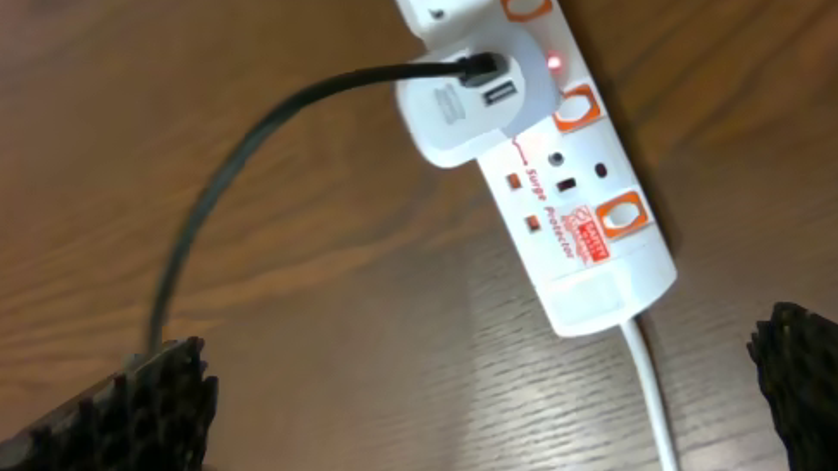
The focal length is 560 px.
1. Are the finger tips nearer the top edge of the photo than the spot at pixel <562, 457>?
Yes.
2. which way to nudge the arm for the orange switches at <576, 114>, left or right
Going by the photo, right.
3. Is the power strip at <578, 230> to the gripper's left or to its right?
My answer: right.
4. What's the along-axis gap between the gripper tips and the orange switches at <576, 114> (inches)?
About 6.9 inches along the axis.
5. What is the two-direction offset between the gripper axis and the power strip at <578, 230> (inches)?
Shift 2.2 inches to the right and 2.6 inches down.
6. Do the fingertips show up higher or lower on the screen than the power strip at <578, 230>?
The fingertips are lower in the image.
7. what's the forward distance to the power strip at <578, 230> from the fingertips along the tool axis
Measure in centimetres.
About 15.6 centimetres along the axis.
